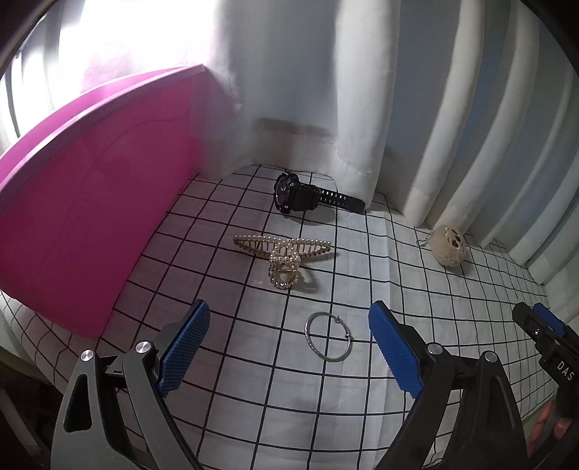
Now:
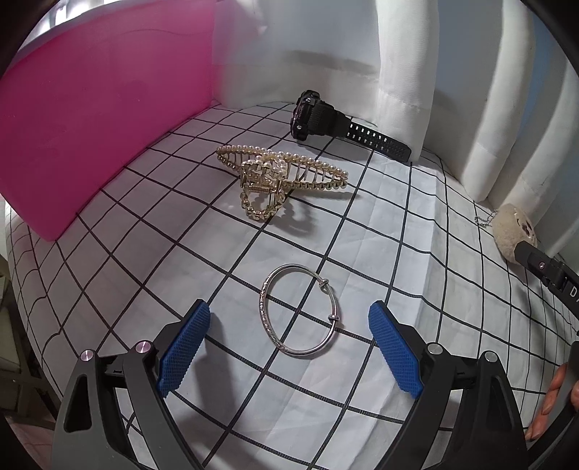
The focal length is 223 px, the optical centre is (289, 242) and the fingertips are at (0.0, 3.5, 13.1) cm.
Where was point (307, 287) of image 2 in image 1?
[328, 323]
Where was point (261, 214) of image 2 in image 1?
[286, 285]
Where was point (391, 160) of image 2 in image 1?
[351, 213]
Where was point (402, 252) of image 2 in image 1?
[373, 286]
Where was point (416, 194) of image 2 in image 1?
[373, 239]
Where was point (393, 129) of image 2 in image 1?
[351, 189]
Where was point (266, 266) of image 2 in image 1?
[301, 317]
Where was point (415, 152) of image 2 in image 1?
[367, 203]
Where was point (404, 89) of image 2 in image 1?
[360, 162]
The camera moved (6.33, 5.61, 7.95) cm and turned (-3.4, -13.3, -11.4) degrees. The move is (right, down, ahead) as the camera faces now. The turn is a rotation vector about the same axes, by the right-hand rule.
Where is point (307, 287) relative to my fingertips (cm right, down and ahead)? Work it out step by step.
In image 1: (328, 323)
Lens distortion: small
Corrected for the turn = (328, 323) rotated by (3.4, 13.3, 11.4) degrees = (366, 324)
Disparity in x = 366 - 307 = 59 px
Pixels from centre = 366 - 289 = 77 px
Depth = (focal length * move right - pixels from centre * move ahead) / disparity = (223 * 6.33 - 77 * 7.95) / 59 = (1411.59 - 612.15) / 59 = 799.44 / 59 = 13.5 cm
Right of the camera = (x - centre x) * depth / focal length = (307 - 289) * 13.5 / 223 = 1.1 cm
Down from the camera = (y - centre y) * depth / focal length = (287 - 242) * 13.5 / 223 = 2.7 cm
Offset = (right, down, depth) - fingertips = (1.1, 2.7, 13.5) - (0.0, 3.5, 13.1) = (1.1, -0.8, 0.4) cm
Between the fingers? maybe
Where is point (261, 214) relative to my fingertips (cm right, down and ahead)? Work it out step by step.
In image 1: (286, 285)
Lens distortion: small
Corrected for the turn = (286, 285) rotated by (3.4, 13.3, 11.4) degrees = (331, 276)
Disparity in x = 331 - 261 = 70 px
Pixels from centre = 331 - 289 = 42 px
Depth = (focal length * move right - pixels from centre * move ahead) / disparity = (223 * 6.33 - 42 * 7.95) / 70 = (1411.59 - 333.9) / 70 = 1077.69 / 70 = 15.4 cm
Right of the camera = (x - centre x) * depth / focal length = (261 - 289) * 15.4 / 223 = -1.9 cm
Down from the camera = (y - centre y) * depth / focal length = (214 - 242) * 15.4 / 223 = -1.9 cm
Offset = (right, down, depth) - fingertips = (-1.9, -1.9, 15.4) - (0.0, 3.5, 13.1) = (-1.9, -5.4, 2.3) cm
Between the fingers? no
